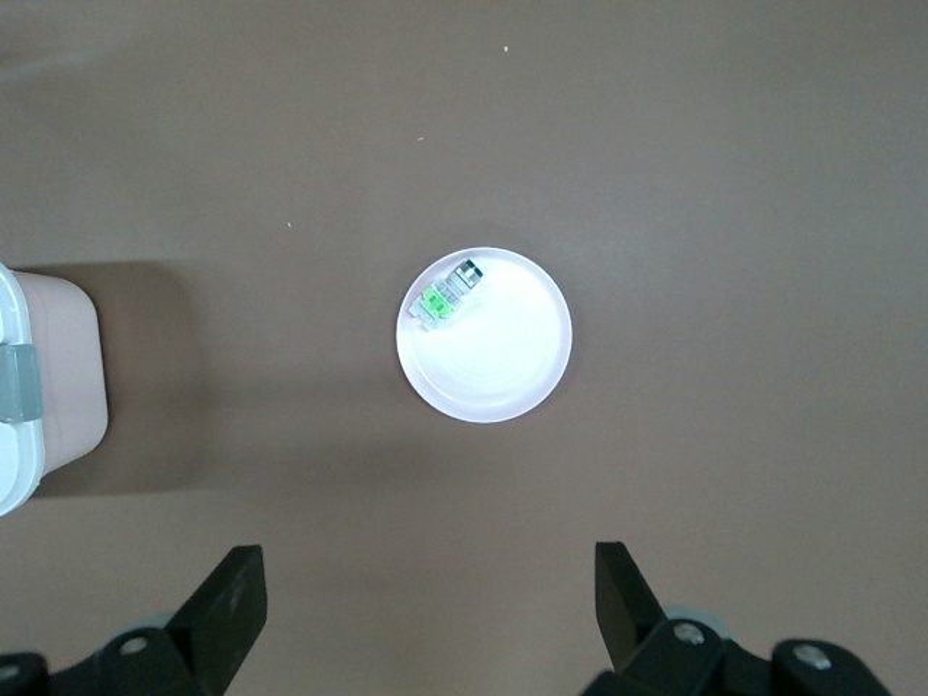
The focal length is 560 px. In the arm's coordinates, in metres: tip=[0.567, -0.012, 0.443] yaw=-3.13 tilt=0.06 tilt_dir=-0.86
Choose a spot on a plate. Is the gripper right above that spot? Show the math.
Plate: pixel (487, 366)
Spot straight below the gripper: (470, 377)
Error right in the image ≈ 0.018 m
Error up in the image ≈ 0.013 m
Image right, in the arm's axes = (cos(yaw), sin(yaw)) = (cos(-3.13), sin(-3.13)) = (-1.000, -0.012)
Image up, in the arm's axes = (-sin(yaw), cos(yaw)) = (0.012, -1.000)
Move = error right · image right + error up · image up = 0.018 · (-1.000, -0.012) + 0.013 · (0.012, -1.000) = (-0.018, -0.013) m
Target = tip + move = (0.567, -0.012) + (-0.018, -0.013) = (0.549, -0.025) m
Length of the move = √((-0.018)² + (-0.013)²) = 0.022 m
Lined up (within 0.02 m)? 0.022 ≥ 0.02, so no
